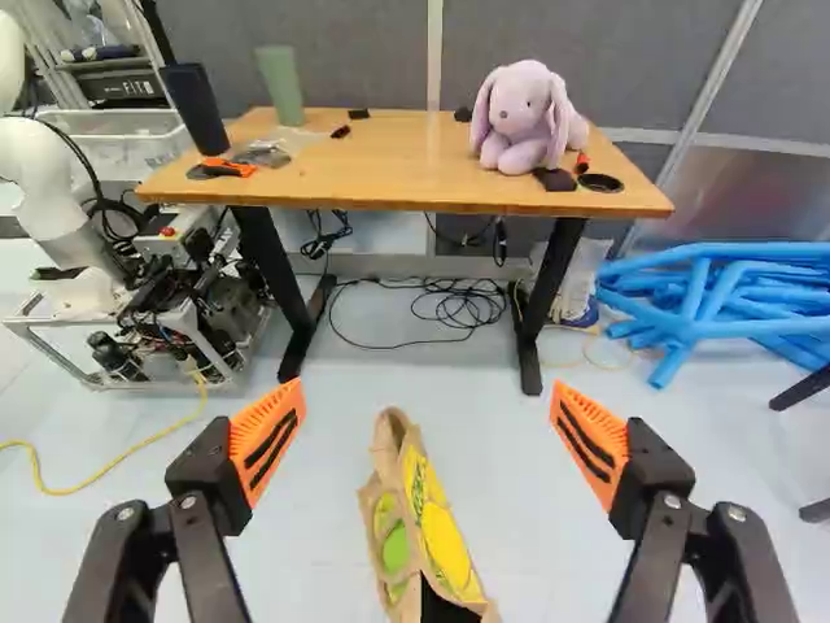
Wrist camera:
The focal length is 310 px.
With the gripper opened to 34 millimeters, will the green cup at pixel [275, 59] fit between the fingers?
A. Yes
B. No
B
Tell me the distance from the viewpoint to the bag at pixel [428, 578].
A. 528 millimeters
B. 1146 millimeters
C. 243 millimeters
A
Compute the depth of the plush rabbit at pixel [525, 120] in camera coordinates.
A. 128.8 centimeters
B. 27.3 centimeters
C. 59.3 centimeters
C
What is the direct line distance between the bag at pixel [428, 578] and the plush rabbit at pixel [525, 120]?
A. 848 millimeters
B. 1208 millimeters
A
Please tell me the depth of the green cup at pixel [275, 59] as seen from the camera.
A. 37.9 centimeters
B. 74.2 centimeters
B
